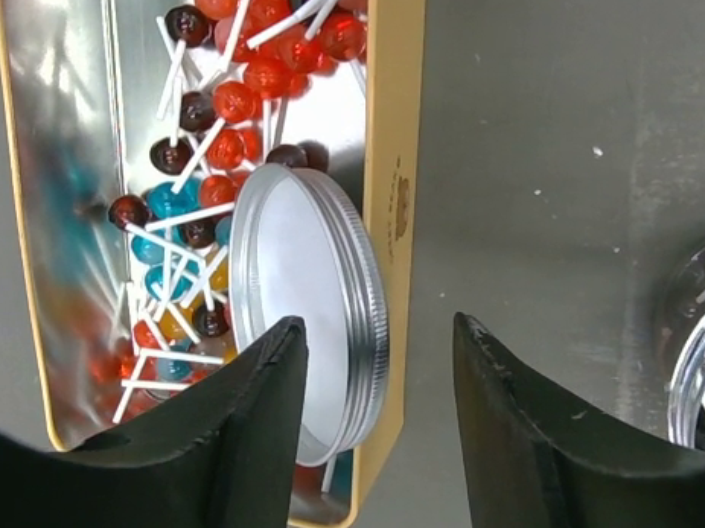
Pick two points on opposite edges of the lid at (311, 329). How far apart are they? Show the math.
Physical size ≈ 7.6 cm
Opposite edges: (279, 166), (336, 451)
Apparent size = √((336 - 279)² + (451 - 166)²) = 291 px
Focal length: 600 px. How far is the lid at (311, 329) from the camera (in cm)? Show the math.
Depth = focal length · physical size / apparent size = 600 · 7.6 / 291 = 15.7 cm
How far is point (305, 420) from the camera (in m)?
0.179
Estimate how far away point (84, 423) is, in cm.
21.7
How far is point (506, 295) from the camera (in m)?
0.193
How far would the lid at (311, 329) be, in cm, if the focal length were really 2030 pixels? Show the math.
Depth = focal length · physical size / apparent size = 2030 · 7.6 / 291 = 53.0 cm
